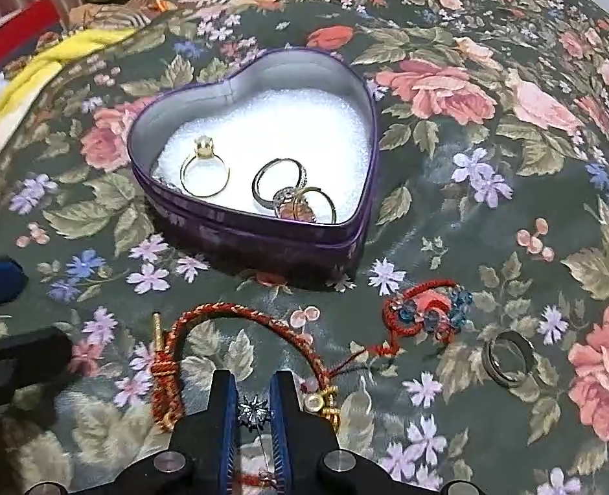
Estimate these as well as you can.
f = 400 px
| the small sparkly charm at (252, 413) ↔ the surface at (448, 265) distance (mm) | 94 |
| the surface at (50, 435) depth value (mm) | 99 |
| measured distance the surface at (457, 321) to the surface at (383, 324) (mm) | 30 |
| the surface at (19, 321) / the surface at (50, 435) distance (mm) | 47 |
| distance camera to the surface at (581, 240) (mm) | 147 |
